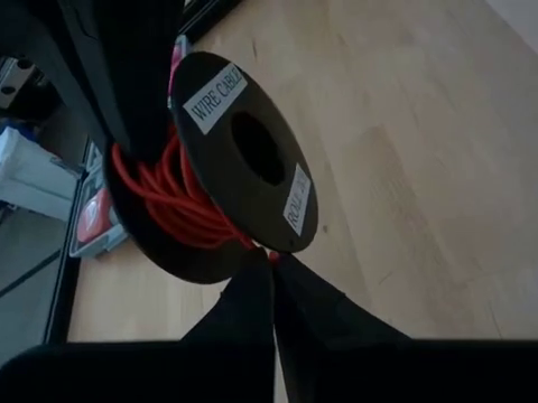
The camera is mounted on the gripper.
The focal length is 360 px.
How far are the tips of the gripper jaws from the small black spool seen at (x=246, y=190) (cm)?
~2.6 cm
